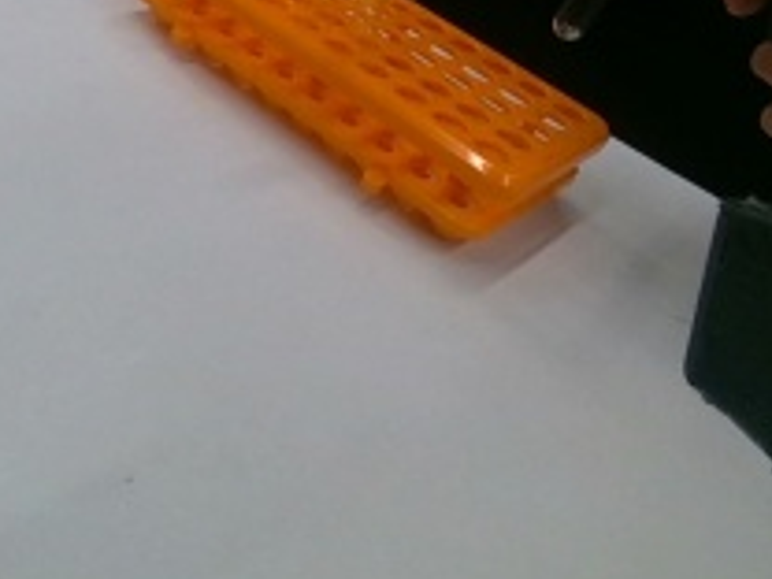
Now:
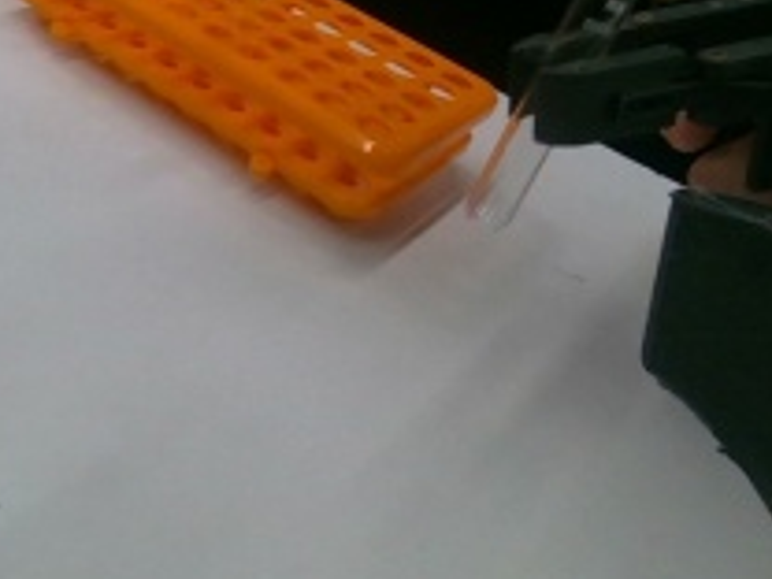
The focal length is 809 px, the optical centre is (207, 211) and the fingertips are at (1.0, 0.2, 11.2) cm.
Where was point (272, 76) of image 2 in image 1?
[392, 92]
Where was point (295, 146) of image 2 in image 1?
[409, 163]
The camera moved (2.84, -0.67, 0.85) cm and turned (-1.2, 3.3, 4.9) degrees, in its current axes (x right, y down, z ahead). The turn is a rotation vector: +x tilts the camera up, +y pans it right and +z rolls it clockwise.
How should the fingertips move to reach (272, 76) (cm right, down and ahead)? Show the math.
Same point in image 1: (392, 92)
Lens distortion: small
Corrected for the turn = (392, 92) rotated by (1.2, -3.3, -4.9) degrees = (333, 63)
Parallax in x = 333 - 272 = 61 px
Pixels from centre = 333 - 207 = 126 px
Depth = (focal length × move right - pixels from centre × move ahead) / parallax = (809 × 2.84 - 126 × 0.85) / 61 = (2297.56 - 107.1) / 61 = 2190.46 / 61 = 35.9 cm
Right of the camera = (x - centre x) × depth / focal length = (272 - 207) × 35.9 / 809 = 2.9 cm
Down from the camera = (y - centre y) × depth / focal length = (76 - 211) × 35.9 / 809 = -6.0 cm
From the fingertips = (right, down, depth) - fingertips = (2.9, -6.0, 35.9) - (1.0, 0.2, 11.2) = (1.9, -6.2, 24.7) cm
Between the fingers? no
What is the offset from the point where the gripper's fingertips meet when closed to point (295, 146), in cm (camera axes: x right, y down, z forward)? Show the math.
Same point in image 1: (409, 163)
Lens distortion: small
Corrected for the turn = (409, 163) rotated by (1.2, -3.3, -4.9) degrees = (355, 132)
Parallax in x = 355 - 295 = 60 px
Pixels from centre = 355 - 207 = 148 px
Depth = (focal length × move right - pixels from centre × move ahead) / parallax = (809 × 2.84 - 148 × 0.85) / 60 = (2297.56 - 125.8) / 60 = 2171.76 / 60 = 36.2 cm
Right of the camera = (x - centre x) × depth / focal length = (295 - 207) × 36.2 / 809 = 3.9 cm
Down from the camera = (y - centre y) × depth / focal length = (146 - 211) × 36.2 / 809 = -2.9 cm
From the fingertips = (right, down, depth) - fingertips = (3.9, -2.9, 36.2) - (1.0, 0.2, 11.2) = (2.9, -3.1, 25.0) cm
Between the fingers? no
